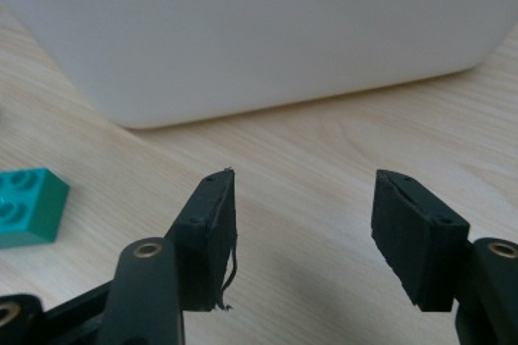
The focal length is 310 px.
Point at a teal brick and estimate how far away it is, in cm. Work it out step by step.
Location: (16, 207)
Endpoints: (20, 170), (20, 246)
Span in pixels = 246 − 170 = 76 px
Real span ≈ 3.5 cm
Distance from the camera = focal length × real span / span in pixels = 310 × 3.5 / 76 = 14.3 cm
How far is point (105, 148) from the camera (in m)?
0.18
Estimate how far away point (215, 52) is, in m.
0.14
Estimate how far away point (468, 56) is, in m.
0.18
